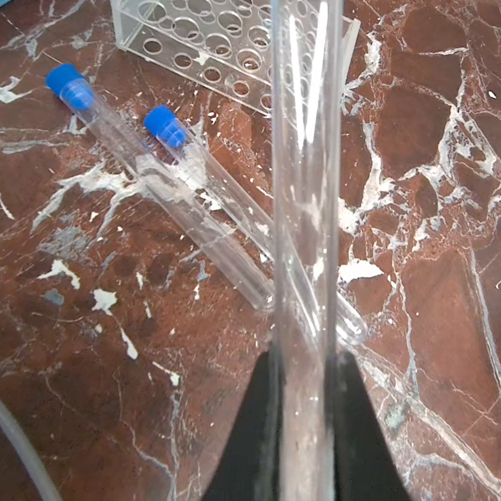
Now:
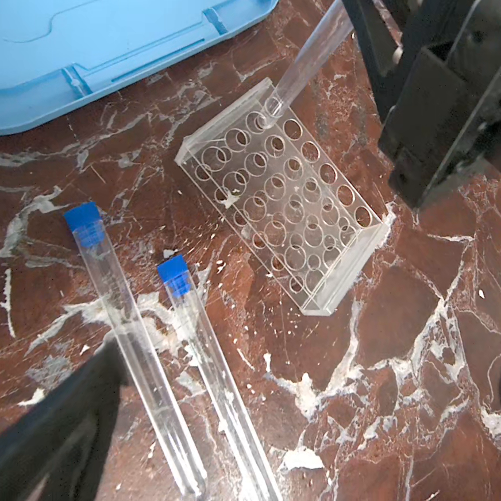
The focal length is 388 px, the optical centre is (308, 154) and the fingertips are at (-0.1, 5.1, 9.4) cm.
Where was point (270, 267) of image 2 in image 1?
[264, 109]
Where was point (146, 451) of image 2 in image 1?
[191, 294]
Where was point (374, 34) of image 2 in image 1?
out of view
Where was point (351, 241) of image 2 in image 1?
[340, 65]
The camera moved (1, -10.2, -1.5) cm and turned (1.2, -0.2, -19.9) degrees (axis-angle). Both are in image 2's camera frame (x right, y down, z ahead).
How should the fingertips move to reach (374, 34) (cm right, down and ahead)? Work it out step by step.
In image 1: out of view, so can't triangulate
Depth by eye ≈ 15.3 cm
Right of the camera ≈ 2.6 cm
Down from the camera ≈ -4.5 cm
From the fingertips = (right, down, depth) − fingertips = (2.6, -4.5, 15.3) − (-0.1, 5.1, 9.4) = (2.7, -9.6, 5.9) cm
Between the fingers? no
